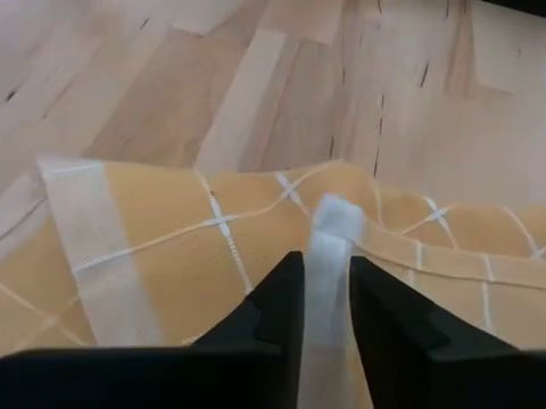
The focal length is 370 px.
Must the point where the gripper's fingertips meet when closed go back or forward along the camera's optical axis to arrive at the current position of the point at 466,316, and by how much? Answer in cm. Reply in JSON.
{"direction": "forward", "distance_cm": 2.2}

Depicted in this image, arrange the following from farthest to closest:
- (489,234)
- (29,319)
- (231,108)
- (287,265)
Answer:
(231,108) > (489,234) > (29,319) > (287,265)

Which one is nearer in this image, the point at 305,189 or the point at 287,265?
the point at 287,265

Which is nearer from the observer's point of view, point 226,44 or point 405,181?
point 405,181

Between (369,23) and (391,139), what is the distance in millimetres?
96

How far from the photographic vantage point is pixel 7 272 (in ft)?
0.414

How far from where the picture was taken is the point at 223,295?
126mm

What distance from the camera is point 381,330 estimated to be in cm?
7.6

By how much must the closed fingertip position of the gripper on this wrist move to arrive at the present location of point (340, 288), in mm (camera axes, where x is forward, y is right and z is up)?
(13, 6, -9)

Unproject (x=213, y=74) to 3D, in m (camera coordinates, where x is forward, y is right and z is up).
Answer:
(0.188, -0.030, 0.066)

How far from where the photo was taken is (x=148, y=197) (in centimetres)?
13.7

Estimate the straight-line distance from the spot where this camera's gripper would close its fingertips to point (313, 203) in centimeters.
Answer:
3.9

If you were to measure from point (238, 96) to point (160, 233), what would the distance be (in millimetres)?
84

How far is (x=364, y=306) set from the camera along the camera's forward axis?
8.6 cm

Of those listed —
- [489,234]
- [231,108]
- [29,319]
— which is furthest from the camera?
[231,108]

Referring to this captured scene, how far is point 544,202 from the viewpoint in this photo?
165 millimetres

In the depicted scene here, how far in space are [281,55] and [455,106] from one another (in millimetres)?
100

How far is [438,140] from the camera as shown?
180mm

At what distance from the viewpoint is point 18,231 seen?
0.133 metres

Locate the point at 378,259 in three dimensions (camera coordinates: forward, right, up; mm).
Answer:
(138, 40, -21)

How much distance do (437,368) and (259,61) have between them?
0.585ft

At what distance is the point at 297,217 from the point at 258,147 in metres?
0.044

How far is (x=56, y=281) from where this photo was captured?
125mm

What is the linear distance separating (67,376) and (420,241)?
5.32 inches

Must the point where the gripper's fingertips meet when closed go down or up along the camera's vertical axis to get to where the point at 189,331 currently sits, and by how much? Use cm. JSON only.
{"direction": "down", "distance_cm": 2.3}

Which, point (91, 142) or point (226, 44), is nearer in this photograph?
point (91, 142)

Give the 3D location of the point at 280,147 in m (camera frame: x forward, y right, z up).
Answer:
(0.168, 0.004, 0.026)
